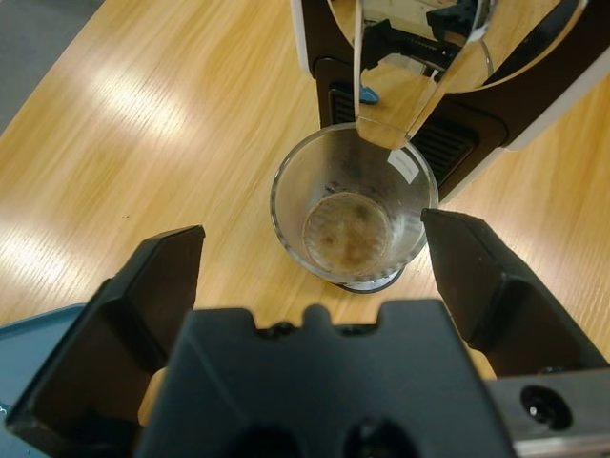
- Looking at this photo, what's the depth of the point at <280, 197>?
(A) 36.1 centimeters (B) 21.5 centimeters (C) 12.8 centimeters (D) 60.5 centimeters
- (C)
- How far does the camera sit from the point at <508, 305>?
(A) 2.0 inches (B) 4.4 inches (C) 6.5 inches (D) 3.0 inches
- (D)
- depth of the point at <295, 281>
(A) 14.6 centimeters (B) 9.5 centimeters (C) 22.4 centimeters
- (C)
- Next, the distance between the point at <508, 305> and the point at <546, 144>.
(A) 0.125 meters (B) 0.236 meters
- (B)
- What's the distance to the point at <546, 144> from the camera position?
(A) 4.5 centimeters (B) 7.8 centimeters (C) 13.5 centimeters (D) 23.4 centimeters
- (D)
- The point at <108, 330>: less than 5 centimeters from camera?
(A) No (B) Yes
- (A)
